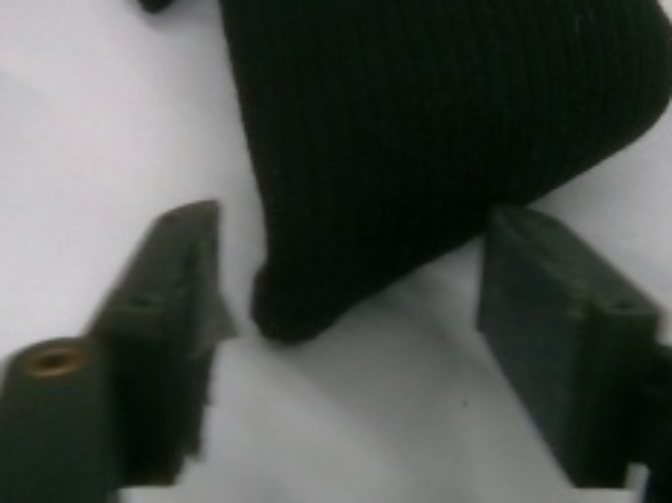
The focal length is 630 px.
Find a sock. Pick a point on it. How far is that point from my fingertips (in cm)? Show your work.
Where the fingertips would meet: pixel (342, 243), depth ≈ 11.2 cm
Sock: pixel (449, 33), depth ≈ 10.3 cm
Ahead = object depth - fingertip depth = 10.3 - 11.2 = -0.9 cm
Right of the fingertips ≈ 1.7 cm
Down from the fingertips ≈ -3.5 cm
Straight-line distance = √(ahead² + right² + down²) = √((-0.9)² + 1.7² + (-3.5)²) = 4.0 cm
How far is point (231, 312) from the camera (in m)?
0.125
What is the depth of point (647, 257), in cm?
12.2
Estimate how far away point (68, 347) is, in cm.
6.9
